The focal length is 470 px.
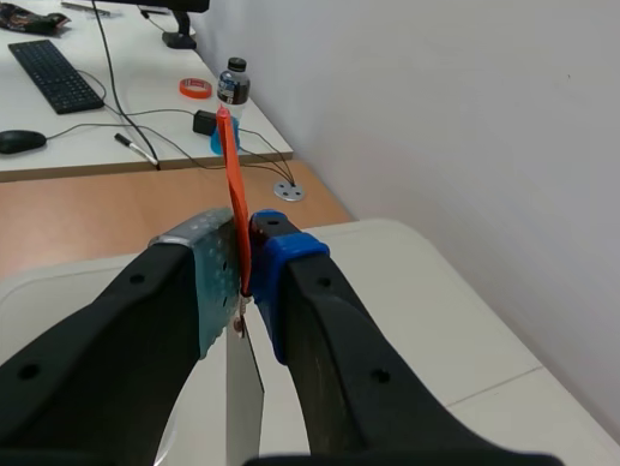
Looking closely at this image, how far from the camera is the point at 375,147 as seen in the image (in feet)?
3.020

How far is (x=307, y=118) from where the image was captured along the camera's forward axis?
111.5cm

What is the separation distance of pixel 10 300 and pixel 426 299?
445 millimetres

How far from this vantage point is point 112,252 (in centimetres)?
79.3

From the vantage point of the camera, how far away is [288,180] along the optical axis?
108.3 cm

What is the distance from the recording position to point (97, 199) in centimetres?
88.1

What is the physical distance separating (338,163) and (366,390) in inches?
38.95

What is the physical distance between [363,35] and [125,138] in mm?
562

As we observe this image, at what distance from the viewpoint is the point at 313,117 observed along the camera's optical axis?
1093 millimetres

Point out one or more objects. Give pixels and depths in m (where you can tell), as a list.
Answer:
- handle (234, 190)
- keyboard (54, 75): 1.158 m
- plate (244, 411)

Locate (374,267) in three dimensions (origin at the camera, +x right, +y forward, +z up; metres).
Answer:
(0.080, 0.594, -0.042)

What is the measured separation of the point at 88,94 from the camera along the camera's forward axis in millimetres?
1121

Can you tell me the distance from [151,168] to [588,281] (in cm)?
82.8

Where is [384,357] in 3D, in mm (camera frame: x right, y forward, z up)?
(11, 70, -18)

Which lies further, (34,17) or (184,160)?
(34,17)

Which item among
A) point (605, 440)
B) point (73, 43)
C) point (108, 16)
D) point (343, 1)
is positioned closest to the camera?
point (605, 440)

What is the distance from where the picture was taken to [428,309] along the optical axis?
0.561 meters

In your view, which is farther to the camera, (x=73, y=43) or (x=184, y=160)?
(x=73, y=43)
